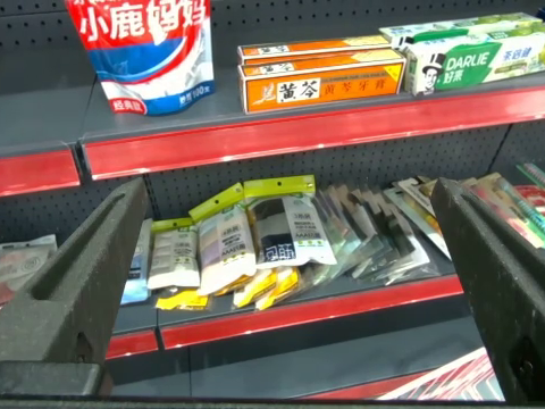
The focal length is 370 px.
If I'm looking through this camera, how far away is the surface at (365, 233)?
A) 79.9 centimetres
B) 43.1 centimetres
A
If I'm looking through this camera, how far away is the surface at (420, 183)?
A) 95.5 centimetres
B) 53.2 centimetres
A
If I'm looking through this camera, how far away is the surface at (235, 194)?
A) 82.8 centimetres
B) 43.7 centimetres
A
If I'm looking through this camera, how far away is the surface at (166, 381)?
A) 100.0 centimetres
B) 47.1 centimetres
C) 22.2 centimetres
A
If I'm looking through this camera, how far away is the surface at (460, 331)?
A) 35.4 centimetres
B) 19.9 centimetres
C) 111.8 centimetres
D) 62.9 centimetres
C
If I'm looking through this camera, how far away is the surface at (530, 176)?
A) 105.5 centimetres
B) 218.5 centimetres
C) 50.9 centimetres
A
